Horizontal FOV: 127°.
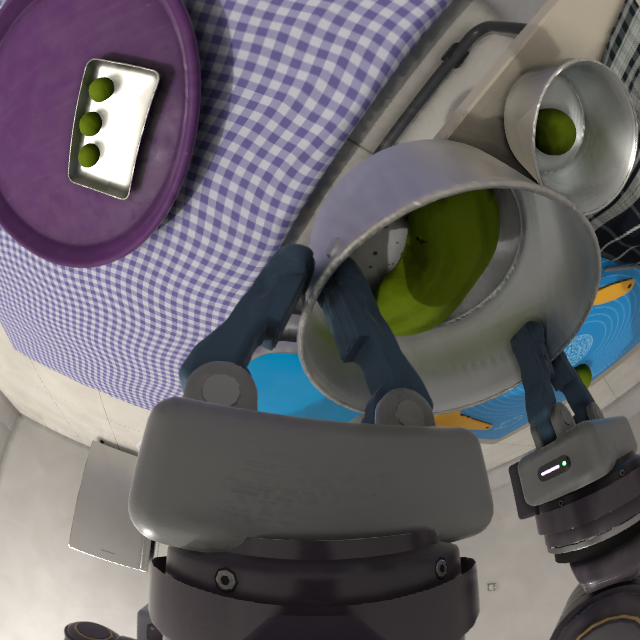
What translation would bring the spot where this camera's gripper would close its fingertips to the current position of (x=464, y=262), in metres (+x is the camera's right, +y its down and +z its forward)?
(0.073, -0.007, 0.007)

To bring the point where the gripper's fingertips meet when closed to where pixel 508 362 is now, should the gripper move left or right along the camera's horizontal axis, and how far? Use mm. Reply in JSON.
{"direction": "right", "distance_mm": 130}

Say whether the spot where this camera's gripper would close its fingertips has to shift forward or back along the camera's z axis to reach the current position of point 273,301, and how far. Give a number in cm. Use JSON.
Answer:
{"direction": "back", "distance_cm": 3.1}

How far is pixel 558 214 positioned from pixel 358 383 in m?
0.15

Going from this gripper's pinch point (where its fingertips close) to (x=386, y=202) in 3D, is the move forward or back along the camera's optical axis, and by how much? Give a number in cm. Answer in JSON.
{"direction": "back", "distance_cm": 3.3}

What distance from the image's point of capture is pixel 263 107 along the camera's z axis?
0.848 ft

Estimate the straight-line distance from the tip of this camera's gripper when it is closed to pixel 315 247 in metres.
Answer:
0.01

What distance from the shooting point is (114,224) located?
0.33 m

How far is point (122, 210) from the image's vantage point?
12.49 inches

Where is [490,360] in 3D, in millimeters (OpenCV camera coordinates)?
(120, 29, 178)

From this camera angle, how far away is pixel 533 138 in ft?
0.30

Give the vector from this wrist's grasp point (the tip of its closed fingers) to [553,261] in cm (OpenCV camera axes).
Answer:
(13.9, -1.3, 0.7)

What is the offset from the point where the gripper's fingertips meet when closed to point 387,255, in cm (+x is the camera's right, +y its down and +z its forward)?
(4.4, -1.8, 5.0)

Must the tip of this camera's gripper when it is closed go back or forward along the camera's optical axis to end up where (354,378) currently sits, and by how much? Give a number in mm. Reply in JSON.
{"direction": "forward", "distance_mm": 56}

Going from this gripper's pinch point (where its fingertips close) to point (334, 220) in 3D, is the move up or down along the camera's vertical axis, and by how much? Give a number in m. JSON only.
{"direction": "up", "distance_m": 0.019}

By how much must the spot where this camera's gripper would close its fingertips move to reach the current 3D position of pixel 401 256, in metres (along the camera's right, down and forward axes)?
(0.050, -0.016, 0.041)

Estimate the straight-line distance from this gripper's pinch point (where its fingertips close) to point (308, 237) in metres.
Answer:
0.40

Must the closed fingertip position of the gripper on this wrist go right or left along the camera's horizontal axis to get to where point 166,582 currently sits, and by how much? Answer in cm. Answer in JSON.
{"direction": "left", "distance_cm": 2.1}

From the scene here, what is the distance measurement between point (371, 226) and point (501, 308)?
15.9 cm

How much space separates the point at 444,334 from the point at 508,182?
0.533 feet
